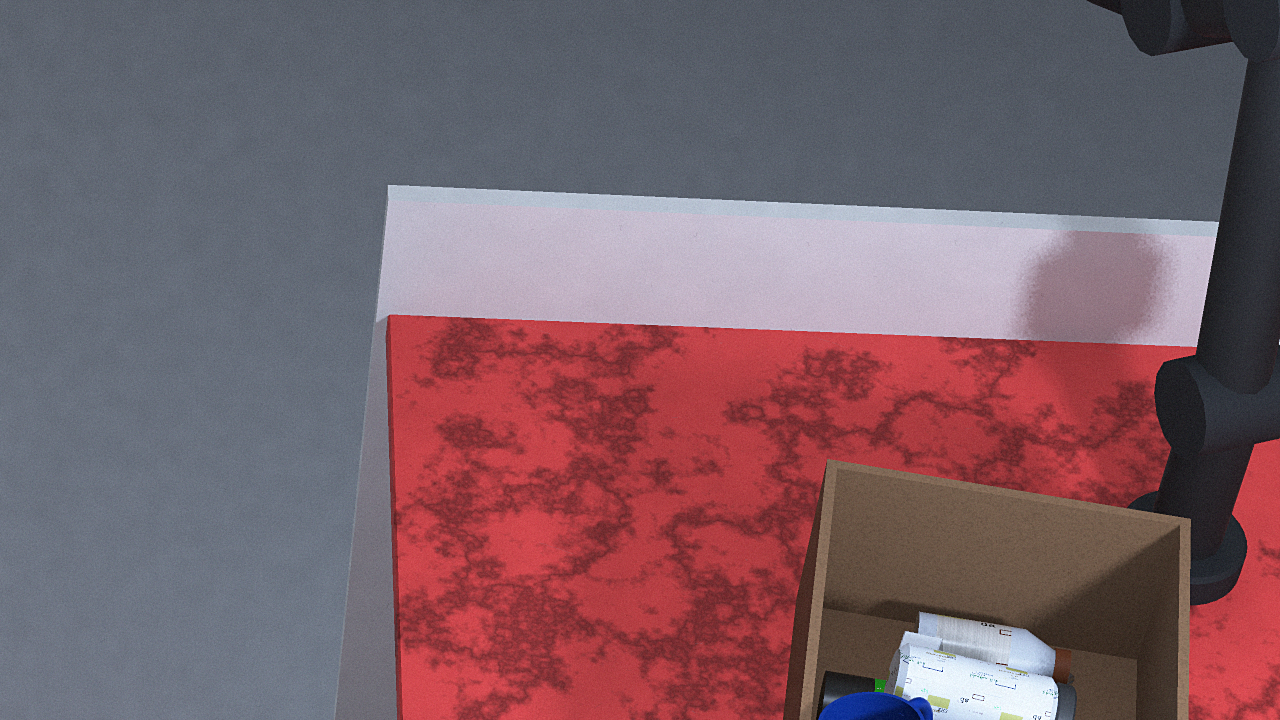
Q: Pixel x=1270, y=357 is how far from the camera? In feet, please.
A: 10 feet
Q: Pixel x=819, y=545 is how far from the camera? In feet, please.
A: 10 feet
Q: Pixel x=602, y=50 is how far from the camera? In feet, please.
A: 16 feet
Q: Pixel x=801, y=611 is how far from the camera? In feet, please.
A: 10 feet
